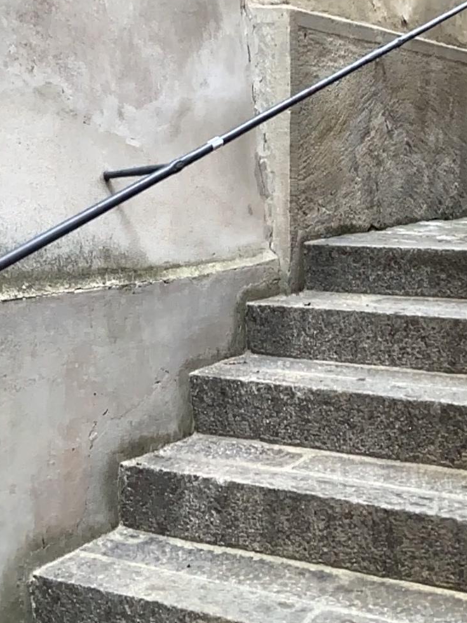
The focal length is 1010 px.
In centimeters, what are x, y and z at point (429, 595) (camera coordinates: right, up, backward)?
(40, -58, -213)

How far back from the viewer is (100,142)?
2.61 meters

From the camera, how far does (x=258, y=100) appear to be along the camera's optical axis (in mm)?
3207

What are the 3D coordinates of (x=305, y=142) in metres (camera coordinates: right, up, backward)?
(0.24, 0.55, -3.28)

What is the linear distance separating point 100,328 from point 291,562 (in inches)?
27.9

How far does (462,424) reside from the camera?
2.47 meters

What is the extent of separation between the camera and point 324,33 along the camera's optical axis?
3.44m

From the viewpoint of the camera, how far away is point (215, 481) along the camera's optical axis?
2415 mm

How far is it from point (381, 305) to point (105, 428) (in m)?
0.86

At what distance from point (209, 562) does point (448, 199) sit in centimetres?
244

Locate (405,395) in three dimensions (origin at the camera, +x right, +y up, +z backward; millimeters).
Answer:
(429, -208, -2538)

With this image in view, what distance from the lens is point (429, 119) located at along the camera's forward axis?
4.14 m

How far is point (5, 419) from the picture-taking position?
89.1 inches

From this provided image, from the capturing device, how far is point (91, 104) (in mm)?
2584

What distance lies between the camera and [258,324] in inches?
119
